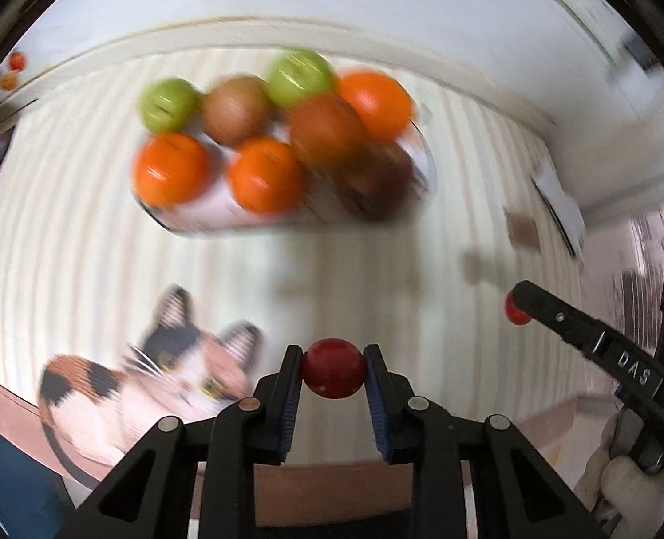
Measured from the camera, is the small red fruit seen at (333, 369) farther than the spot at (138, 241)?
no

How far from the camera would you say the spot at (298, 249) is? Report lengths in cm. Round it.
23 cm

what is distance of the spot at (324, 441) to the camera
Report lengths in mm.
200 mm

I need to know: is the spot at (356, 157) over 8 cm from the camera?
yes

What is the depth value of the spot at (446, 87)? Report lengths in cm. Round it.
33 cm

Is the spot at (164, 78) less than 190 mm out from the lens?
no

